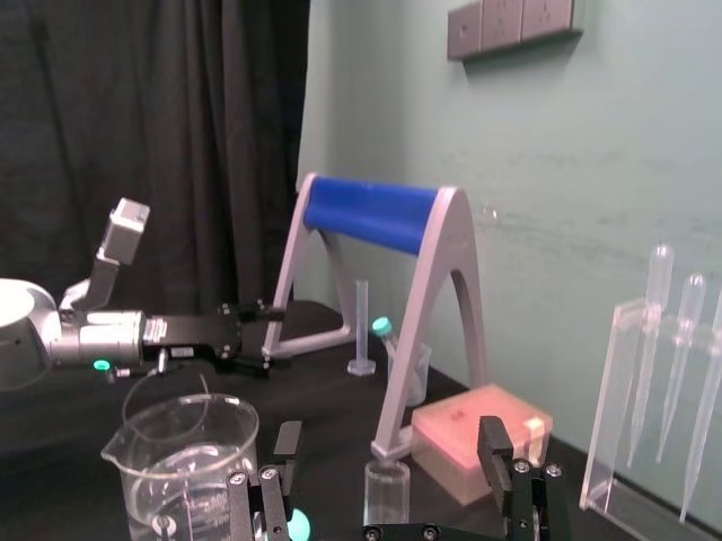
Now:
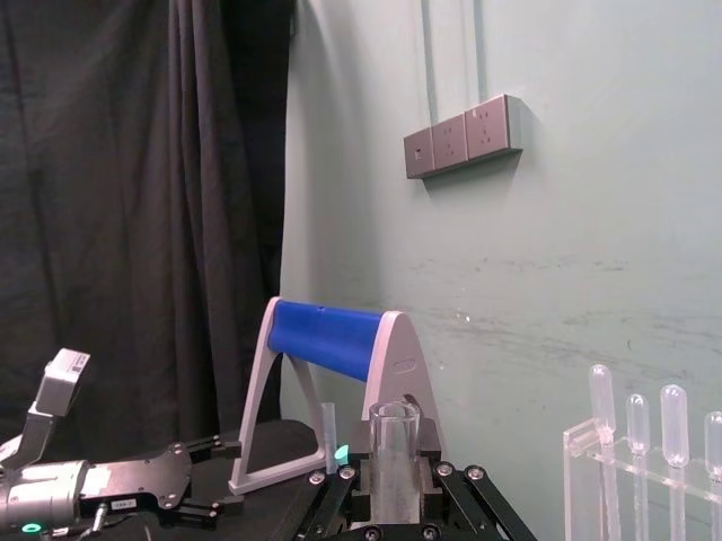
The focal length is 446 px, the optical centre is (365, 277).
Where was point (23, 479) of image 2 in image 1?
[89, 322]
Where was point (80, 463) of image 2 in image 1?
[139, 313]
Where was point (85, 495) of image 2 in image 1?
[147, 341]
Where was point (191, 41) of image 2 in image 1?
out of view
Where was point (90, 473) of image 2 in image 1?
[149, 323]
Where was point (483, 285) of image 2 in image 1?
[516, 180]
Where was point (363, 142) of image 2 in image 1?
[399, 16]
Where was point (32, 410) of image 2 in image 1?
[100, 256]
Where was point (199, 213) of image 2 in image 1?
[220, 84]
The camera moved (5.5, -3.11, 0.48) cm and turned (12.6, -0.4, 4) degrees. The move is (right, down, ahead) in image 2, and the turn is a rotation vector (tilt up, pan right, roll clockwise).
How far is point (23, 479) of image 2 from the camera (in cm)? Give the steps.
Match in image 1: (89, 322)
Lens distortion: small
Corrected for the turn = (89, 322) rotated by (-12.6, 0.4, -4) degrees = (86, 445)
Shift in x = 86 - 23 = 63 px
Pixels from centre = 86 - 365 = -279 px
Depth = (focal length * move right - pixels from centre * move ahead) / shift = (446 * 5.5 - (-279) * 0.48) / 63 = (2453 - (-133.92)) / 63 = 2586.92 / 63 = 41.1 cm
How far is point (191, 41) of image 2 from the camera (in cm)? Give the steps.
Match in image 1: out of view, so can't triangulate
Depth by eye: about 105.9 cm
